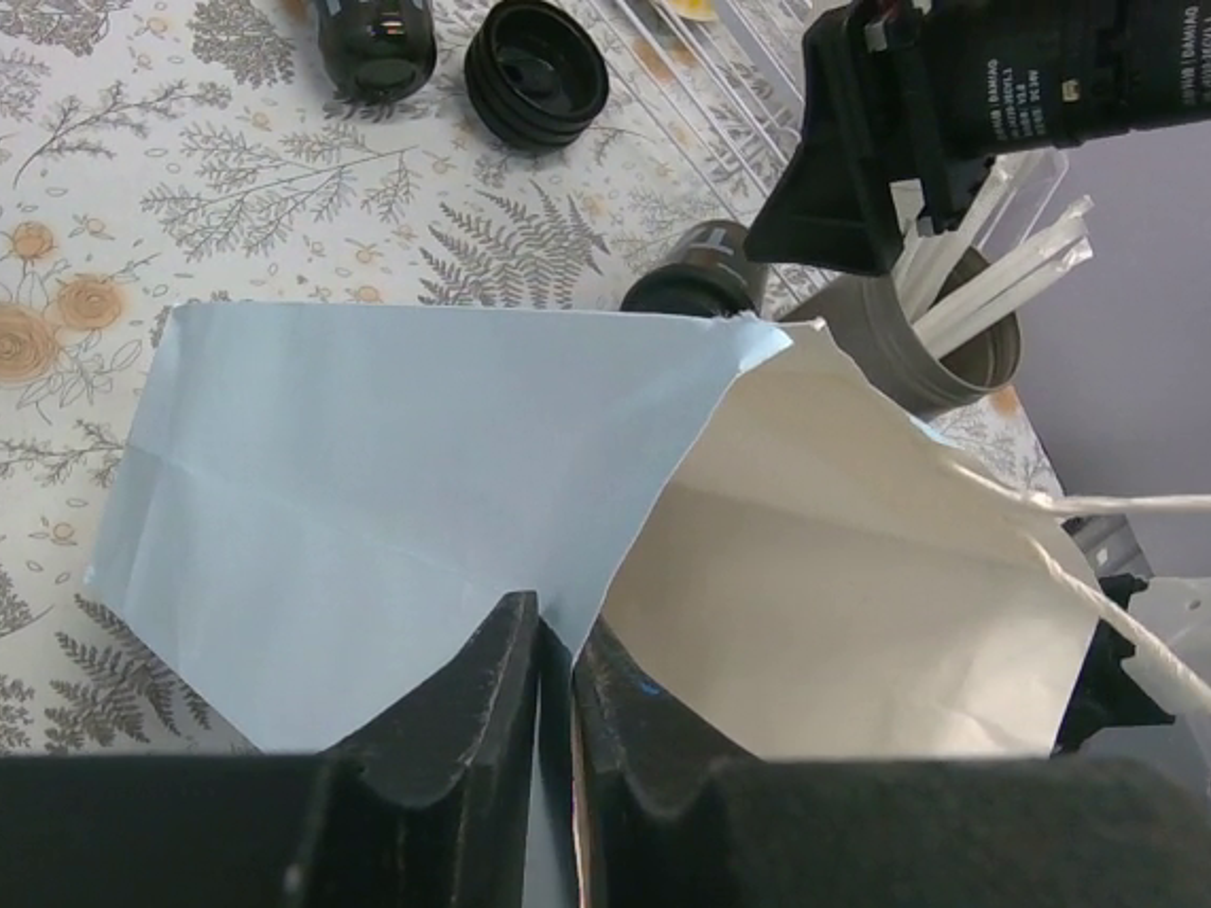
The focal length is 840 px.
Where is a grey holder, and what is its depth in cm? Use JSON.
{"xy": [868, 327], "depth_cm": 45.7}
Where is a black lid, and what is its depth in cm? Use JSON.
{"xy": [535, 64], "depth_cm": 53.7}
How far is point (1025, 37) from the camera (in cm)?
26.6
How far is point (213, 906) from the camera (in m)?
0.030
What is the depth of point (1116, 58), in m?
0.255
